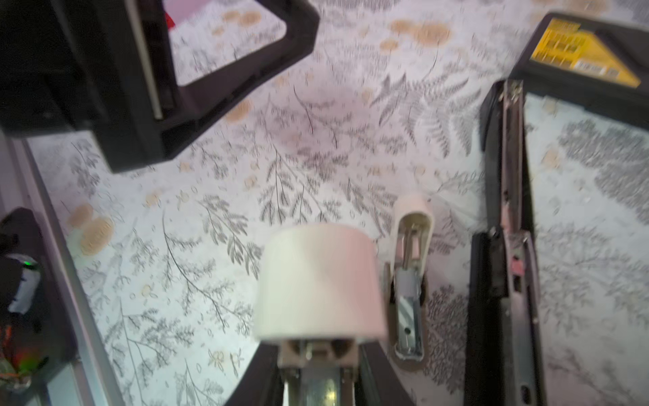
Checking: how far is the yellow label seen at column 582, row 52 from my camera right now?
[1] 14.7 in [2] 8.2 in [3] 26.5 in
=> 2
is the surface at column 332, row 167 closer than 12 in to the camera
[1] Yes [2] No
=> 1
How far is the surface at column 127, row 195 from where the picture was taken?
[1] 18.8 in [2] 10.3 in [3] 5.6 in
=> 2
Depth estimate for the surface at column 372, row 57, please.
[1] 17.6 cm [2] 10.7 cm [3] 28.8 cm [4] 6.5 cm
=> 3
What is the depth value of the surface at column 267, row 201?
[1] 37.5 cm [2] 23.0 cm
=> 2
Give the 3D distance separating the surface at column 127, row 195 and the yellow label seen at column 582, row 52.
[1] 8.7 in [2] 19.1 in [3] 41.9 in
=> 2
